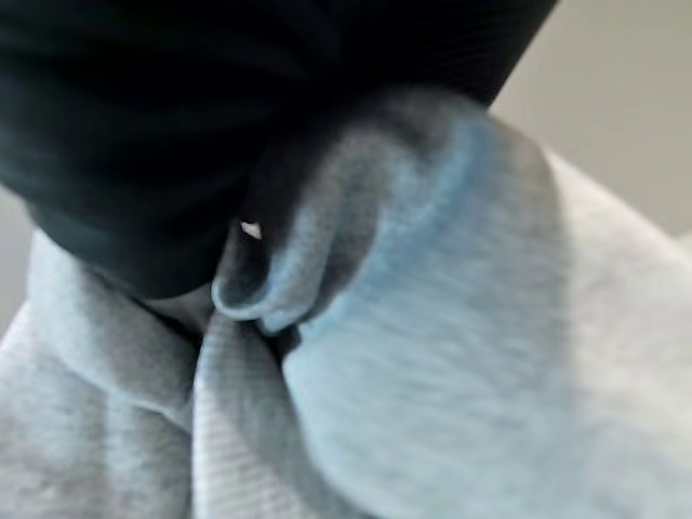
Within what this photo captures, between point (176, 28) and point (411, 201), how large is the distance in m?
0.043

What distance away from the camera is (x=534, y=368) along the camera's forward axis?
0.064 metres

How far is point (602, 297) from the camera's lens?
0.063 meters

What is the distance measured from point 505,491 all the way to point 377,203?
5.9cm

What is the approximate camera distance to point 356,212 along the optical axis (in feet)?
0.224

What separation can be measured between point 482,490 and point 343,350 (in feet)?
0.121

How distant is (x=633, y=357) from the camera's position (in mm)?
62

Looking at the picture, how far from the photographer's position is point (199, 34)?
4.3 centimetres

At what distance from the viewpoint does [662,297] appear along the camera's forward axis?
0.204ft

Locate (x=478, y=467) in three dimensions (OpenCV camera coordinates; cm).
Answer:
(2.8, 3.7, 6.6)

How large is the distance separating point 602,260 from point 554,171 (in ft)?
0.061

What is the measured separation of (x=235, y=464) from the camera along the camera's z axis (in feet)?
0.245

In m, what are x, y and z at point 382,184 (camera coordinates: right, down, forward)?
(0.010, -0.017, 0.065)

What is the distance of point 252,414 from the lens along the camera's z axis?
0.077 metres

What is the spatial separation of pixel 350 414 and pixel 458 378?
2.4 centimetres

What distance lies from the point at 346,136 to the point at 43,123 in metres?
0.047

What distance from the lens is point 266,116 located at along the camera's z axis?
6.0cm

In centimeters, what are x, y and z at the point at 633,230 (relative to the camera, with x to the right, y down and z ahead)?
(5.6, -0.8, 6.3)
